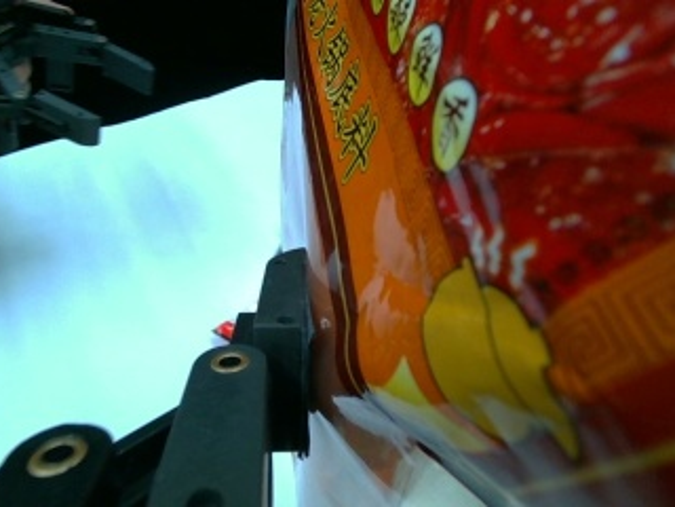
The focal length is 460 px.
Along the camera's viewing axis, point [414, 383] is 6.1 centimetres out.
The distance between the camera and point [64, 176] comes out to 49.7 centimetres.
Measured point to point, point [64, 176] and point [414, 383] are 54.9 centimetres apart.
The difference in camera distance, point [93, 178] minus point [391, 402], is 43.1 centimetres.
In this photo, of point [296, 343] and point [193, 353], the one closer to the camera is point [296, 343].
